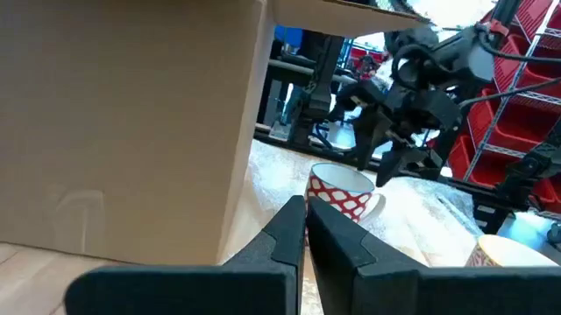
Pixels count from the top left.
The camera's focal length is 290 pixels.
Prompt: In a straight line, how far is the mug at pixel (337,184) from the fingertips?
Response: 248 mm.

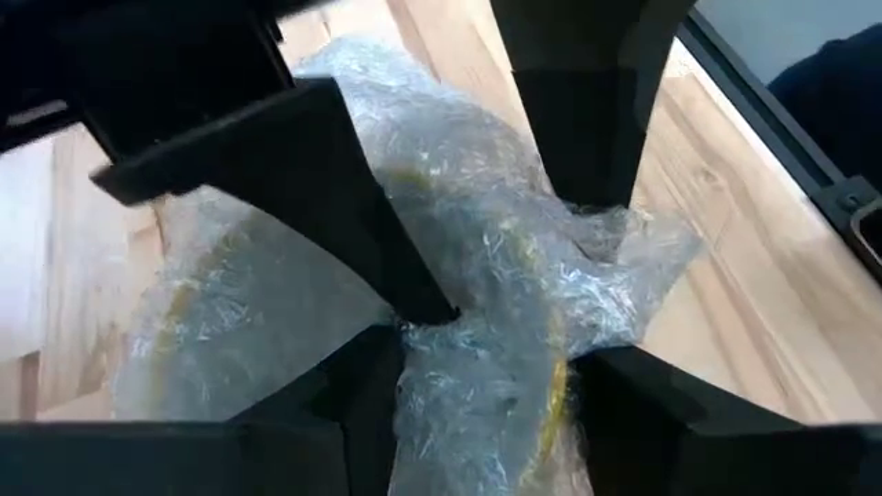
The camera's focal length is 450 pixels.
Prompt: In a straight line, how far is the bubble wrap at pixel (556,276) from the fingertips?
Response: 33 mm.

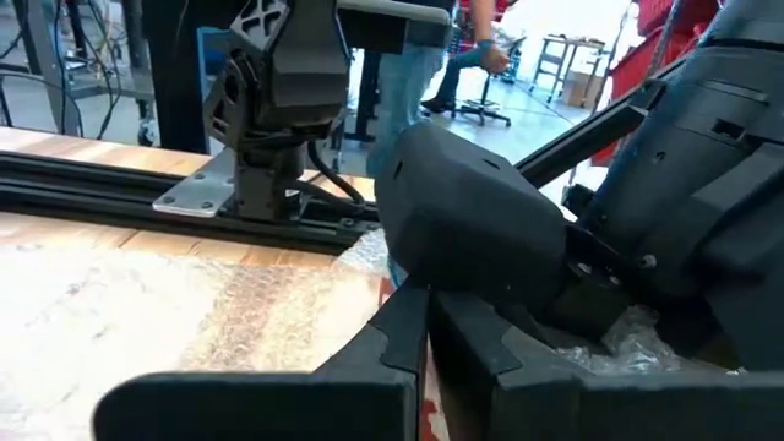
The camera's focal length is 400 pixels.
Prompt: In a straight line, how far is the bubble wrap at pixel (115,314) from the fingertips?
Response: 226 mm.

